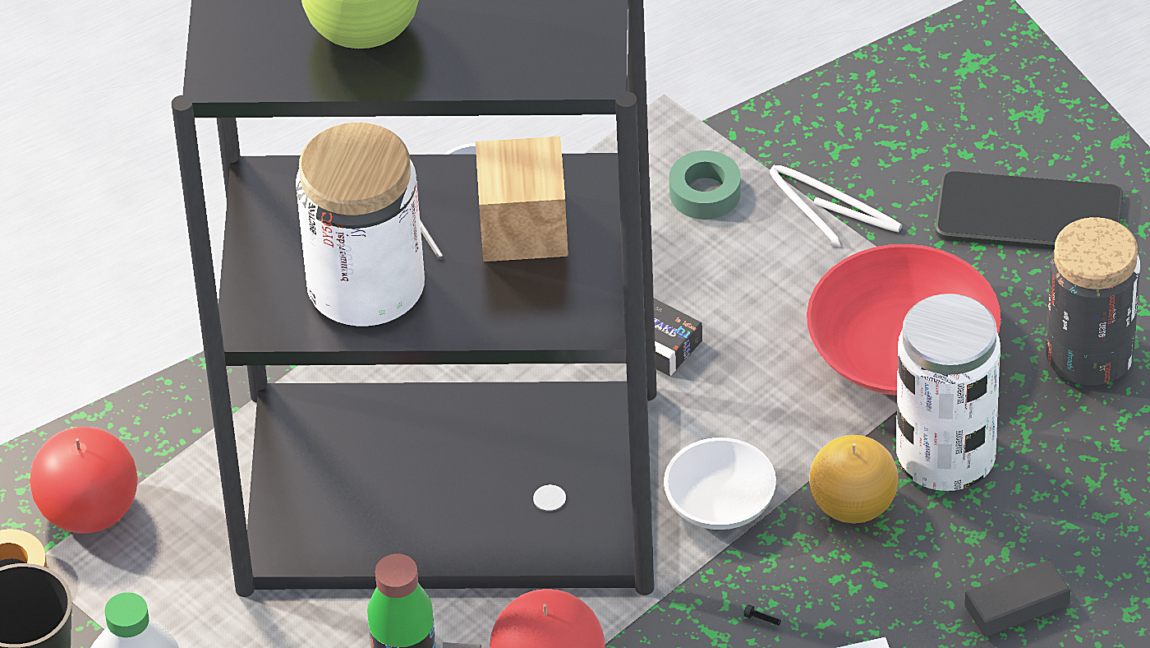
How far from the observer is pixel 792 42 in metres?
5.505

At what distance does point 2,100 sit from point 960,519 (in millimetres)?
1746

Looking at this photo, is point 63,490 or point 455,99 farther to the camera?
point 63,490

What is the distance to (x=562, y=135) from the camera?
17.819 ft

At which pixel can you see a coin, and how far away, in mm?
[549, 497], 4029 mm

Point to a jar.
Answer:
(1092, 301)

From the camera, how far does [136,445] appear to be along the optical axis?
13.447ft

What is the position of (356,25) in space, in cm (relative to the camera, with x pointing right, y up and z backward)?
(-14.6, 19.9, -358.4)

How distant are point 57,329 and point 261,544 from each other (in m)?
1.312

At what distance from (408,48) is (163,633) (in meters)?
0.471

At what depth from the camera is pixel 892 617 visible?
13.012 feet

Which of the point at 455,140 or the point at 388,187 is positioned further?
the point at 455,140

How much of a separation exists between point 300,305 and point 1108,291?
0.627 m

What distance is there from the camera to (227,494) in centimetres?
390.8

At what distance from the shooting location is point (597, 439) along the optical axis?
13.343 ft

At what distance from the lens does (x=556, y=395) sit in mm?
4096

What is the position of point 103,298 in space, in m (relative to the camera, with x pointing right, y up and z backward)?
(-0.466, 0.025, -5.308)

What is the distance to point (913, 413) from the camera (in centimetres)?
398.5
